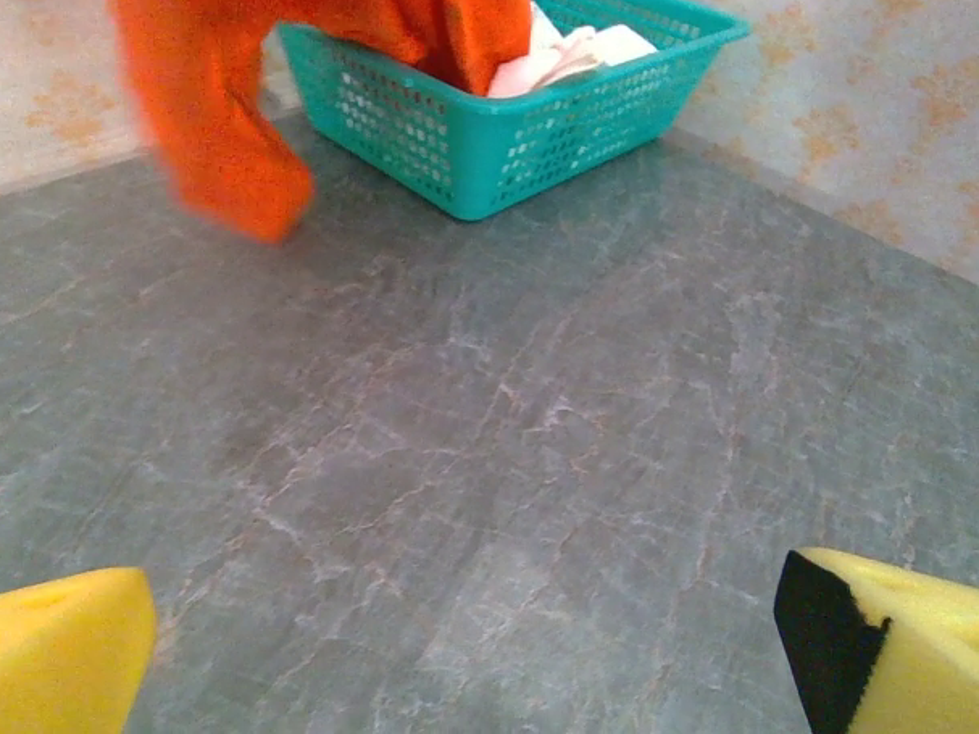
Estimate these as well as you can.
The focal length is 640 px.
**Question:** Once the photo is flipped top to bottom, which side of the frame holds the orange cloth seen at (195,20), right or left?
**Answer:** Left

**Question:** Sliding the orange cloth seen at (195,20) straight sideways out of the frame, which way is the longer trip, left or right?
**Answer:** Right

